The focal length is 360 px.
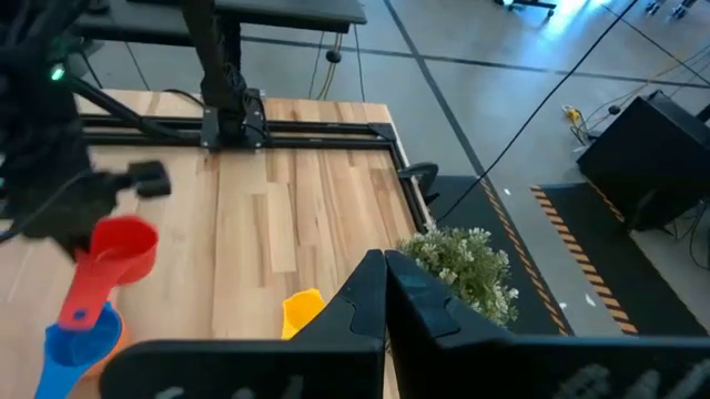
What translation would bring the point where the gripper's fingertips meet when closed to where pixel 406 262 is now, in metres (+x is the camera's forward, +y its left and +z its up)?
(-0.015, -0.004, 0.003)

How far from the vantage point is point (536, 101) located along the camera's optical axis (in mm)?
3038

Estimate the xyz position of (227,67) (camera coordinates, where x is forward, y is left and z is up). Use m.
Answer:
(0.628, 0.218, 0.236)

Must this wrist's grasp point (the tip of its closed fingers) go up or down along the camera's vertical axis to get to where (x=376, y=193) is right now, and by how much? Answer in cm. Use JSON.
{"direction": "up", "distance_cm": 3.7}

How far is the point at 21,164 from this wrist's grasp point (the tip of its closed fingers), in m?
0.32

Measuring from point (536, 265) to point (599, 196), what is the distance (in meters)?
0.91

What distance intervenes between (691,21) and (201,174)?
7.19 metres

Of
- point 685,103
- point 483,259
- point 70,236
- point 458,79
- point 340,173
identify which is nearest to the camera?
point 70,236

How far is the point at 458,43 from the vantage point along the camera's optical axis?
11.457 feet

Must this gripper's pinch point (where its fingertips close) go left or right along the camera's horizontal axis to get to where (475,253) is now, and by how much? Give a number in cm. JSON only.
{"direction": "right", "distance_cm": 14.1}

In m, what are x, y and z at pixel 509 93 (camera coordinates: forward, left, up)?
(3.034, -1.334, 0.916)

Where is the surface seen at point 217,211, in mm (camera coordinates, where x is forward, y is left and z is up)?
(674, 252, -18)

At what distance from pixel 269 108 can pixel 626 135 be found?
90.59 inches

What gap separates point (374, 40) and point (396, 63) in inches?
14.99

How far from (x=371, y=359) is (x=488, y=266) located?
446mm

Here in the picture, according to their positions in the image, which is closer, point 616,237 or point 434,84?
point 616,237

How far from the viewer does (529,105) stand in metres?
2.98

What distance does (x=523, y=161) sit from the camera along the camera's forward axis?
245.2 centimetres

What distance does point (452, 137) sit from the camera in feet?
8.07

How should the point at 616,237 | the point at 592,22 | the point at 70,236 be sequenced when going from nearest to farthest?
1. the point at 70,236
2. the point at 616,237
3. the point at 592,22

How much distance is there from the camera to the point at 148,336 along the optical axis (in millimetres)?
515

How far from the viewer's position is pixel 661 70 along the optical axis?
4056 millimetres

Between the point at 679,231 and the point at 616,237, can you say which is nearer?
the point at 616,237

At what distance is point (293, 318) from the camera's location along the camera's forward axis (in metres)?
0.55

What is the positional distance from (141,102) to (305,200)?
450 millimetres

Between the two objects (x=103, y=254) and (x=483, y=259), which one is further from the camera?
(x=483, y=259)

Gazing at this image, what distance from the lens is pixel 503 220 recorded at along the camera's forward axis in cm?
204.3
